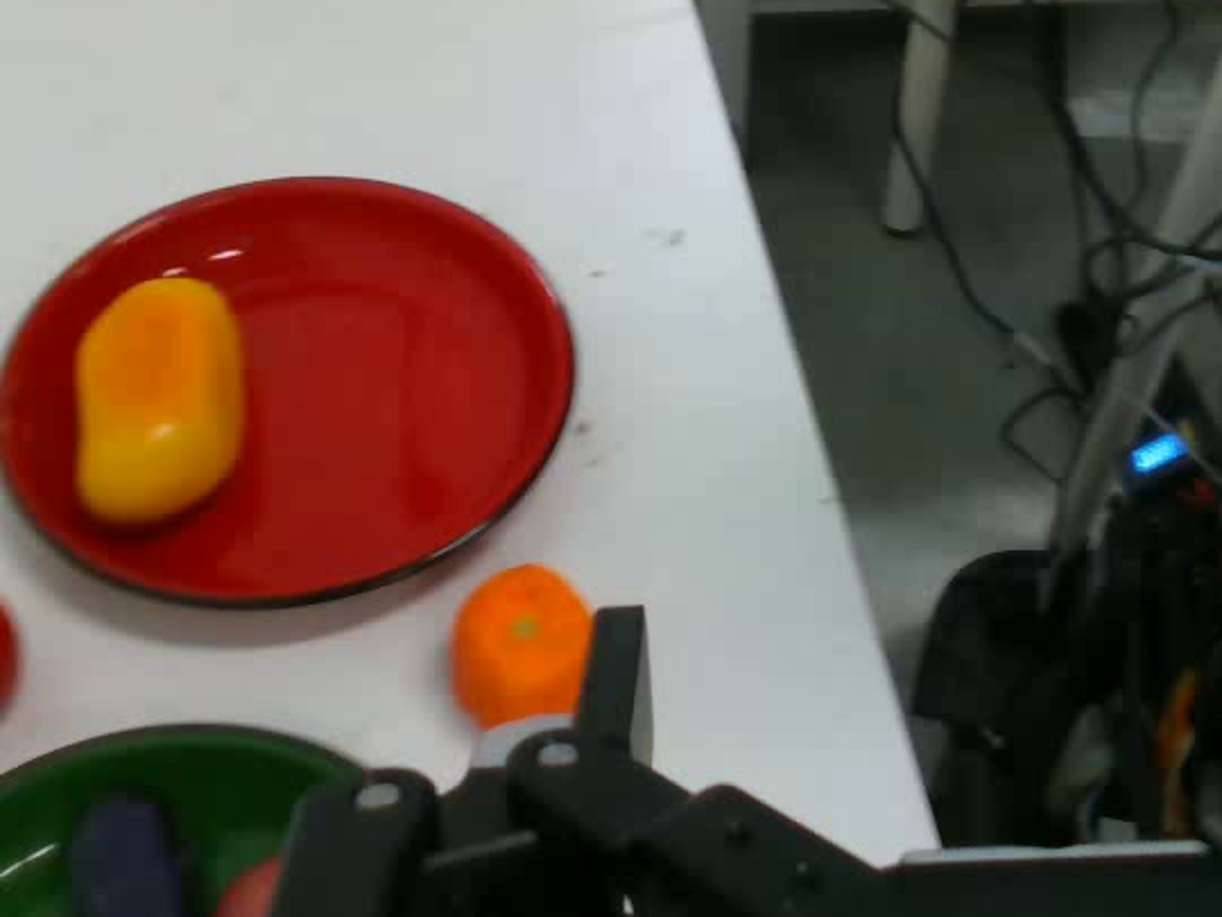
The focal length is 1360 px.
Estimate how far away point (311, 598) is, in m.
0.54
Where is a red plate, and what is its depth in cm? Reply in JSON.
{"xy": [408, 388], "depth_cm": 63.4}
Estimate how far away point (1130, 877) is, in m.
0.12
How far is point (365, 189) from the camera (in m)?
0.67
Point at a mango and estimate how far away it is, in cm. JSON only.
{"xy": [161, 401], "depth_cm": 55.8}
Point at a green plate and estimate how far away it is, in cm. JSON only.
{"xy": [161, 768], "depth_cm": 49.3}
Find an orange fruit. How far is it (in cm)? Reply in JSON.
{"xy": [523, 644], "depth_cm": 50.5}
